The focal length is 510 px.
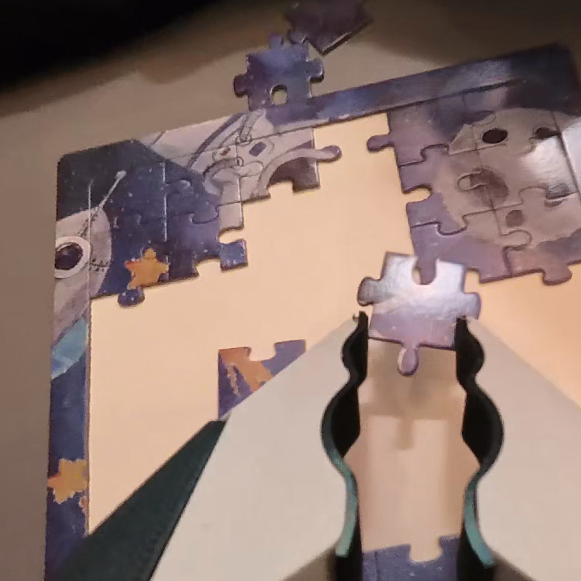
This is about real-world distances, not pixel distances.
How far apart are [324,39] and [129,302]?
0.457ft

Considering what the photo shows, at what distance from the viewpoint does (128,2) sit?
263 mm

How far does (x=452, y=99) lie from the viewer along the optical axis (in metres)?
0.210

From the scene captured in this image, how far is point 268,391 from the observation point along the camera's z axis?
0.340 feet

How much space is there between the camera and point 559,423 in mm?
82

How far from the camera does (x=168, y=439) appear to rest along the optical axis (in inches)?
7.35

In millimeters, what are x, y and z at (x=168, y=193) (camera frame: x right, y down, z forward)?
(-45, -36, 233)

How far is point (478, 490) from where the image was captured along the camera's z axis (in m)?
0.071

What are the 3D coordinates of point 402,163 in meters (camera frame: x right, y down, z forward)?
(0.046, -0.048, 0.204)

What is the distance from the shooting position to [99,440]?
0.195 metres

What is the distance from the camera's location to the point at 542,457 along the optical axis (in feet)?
0.245

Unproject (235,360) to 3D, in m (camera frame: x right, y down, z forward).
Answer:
(-0.017, 0.027, 0.191)

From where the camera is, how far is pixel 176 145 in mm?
243
